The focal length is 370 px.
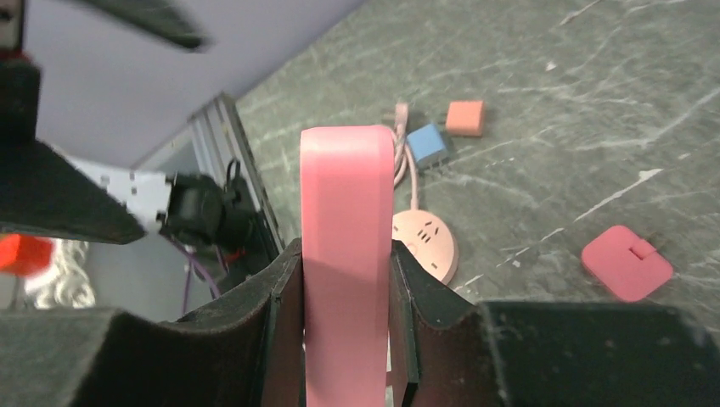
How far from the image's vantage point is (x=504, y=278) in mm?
407

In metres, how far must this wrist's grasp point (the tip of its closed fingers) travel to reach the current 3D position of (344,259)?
0.03

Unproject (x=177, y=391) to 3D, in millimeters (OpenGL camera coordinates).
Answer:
(-25, -25, -47)

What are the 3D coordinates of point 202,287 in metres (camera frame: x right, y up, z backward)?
(-0.257, -0.135, -0.574)

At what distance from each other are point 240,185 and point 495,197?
1.308 feet

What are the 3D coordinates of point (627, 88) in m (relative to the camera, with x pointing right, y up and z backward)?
(0.302, 0.131, -0.422)

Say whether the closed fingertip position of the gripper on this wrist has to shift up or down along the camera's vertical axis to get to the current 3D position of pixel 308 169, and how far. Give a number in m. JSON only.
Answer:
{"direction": "up", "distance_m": 0.029}

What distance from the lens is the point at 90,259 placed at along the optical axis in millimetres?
715

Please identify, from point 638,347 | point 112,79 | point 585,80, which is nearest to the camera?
point 638,347

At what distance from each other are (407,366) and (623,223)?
39.5 cm

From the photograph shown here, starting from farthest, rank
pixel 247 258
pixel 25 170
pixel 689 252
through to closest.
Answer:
1. pixel 247 258
2. pixel 689 252
3. pixel 25 170

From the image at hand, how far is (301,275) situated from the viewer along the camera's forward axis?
0.12 m

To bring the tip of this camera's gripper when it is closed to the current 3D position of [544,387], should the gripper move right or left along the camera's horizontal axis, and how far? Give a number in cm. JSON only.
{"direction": "right", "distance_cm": 2.0}

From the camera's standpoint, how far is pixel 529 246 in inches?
16.07

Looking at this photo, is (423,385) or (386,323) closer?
(423,385)

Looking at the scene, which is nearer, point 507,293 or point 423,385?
point 423,385

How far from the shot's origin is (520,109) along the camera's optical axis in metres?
0.47

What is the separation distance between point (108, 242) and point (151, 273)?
554 mm

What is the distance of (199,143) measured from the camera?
2.298 feet

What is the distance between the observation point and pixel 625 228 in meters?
0.36

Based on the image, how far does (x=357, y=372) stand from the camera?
13.3 centimetres

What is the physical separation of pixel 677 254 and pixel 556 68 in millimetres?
255

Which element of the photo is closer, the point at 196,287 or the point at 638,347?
the point at 638,347

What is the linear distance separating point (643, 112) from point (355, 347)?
0.44 m

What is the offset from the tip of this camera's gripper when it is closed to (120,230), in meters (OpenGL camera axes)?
(-0.100, 0.006, -0.008)

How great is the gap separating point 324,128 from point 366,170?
0.76 inches

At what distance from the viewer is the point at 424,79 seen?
0.54 m
